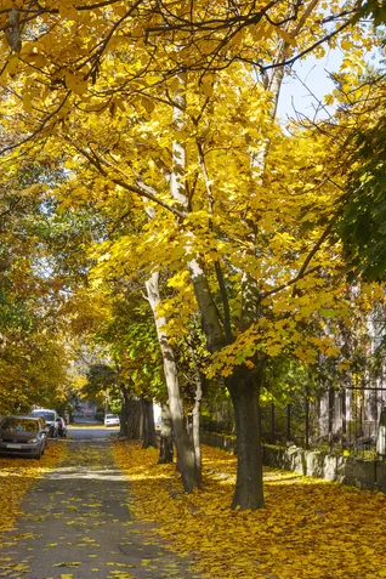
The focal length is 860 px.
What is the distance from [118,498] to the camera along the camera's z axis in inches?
738

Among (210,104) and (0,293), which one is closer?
(210,104)

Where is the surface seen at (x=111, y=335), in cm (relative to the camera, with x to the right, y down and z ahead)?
(-272, 153, 2848)

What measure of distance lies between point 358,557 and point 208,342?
5.58m

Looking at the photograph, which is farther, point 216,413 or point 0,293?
point 216,413

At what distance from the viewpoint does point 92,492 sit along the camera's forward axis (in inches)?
791

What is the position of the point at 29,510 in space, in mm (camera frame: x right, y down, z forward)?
(-3092, 4183, 16134)

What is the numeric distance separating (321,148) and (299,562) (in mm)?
6210

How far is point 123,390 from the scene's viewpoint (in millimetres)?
49517

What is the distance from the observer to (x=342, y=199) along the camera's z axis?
24.0ft

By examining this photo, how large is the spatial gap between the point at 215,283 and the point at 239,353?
10.2 metres

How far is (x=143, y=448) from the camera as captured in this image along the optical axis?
3718cm

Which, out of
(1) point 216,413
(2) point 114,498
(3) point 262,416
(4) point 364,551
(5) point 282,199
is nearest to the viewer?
(4) point 364,551

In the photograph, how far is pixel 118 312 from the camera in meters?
26.9

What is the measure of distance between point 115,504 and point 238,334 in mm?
5346

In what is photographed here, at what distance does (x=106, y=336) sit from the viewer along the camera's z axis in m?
28.7

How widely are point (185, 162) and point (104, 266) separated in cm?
255

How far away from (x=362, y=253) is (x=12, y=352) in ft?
71.7

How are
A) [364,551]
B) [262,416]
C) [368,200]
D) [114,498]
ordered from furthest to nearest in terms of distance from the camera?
[262,416] → [114,498] → [364,551] → [368,200]

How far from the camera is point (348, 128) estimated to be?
11.7 meters

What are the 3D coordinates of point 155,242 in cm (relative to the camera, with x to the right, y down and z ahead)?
(-61, -77, 1408)

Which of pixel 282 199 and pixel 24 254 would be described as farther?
pixel 24 254

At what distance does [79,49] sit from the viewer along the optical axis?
6.95m
